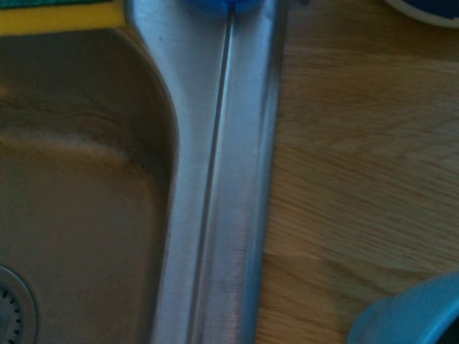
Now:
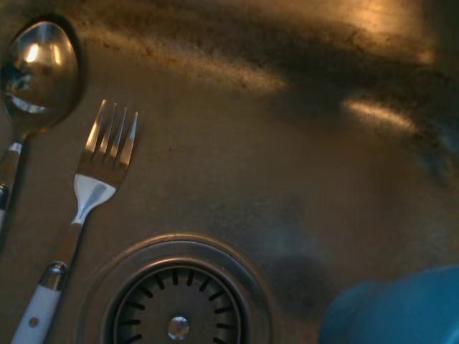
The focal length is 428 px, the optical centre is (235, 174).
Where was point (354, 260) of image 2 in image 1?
[92, 256]
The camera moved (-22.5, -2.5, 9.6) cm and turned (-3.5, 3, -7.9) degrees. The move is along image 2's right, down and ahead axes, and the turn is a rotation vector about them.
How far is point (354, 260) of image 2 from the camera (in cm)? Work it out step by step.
Same point in image 1: (92, 256)
Lens distortion: small
Corrected for the turn = (92, 256) rotated by (3.5, -3, 7.9) degrees = (60, 208)
Disparity in x = 60 - 354 = -294 px
Pixels from centre = 60 - 235 = -175 px
Depth = (focal length · move right - pixels from centre · move ahead) / disparity = (428 · (-22.5) - (-175) · 9.6) / (-294) = (-9630 - (-1680)) / (-294) = -7950 / (-294) = 27.0 cm
